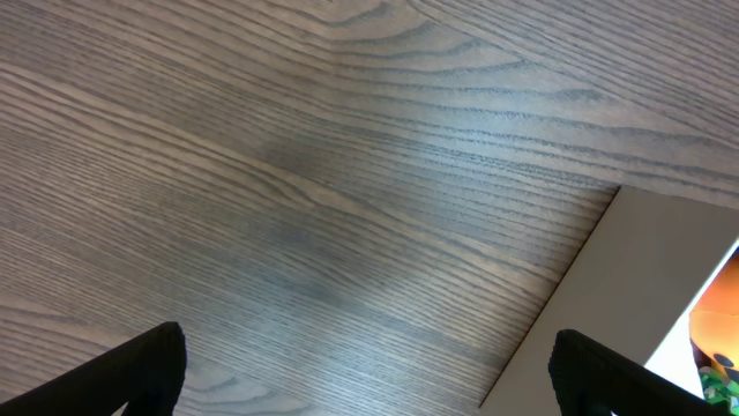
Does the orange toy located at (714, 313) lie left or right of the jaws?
Right, judging by the image.

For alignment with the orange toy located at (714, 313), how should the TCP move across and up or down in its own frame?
Go 194 mm to the right and 72 mm down.

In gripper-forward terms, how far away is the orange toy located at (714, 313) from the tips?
91 mm more.

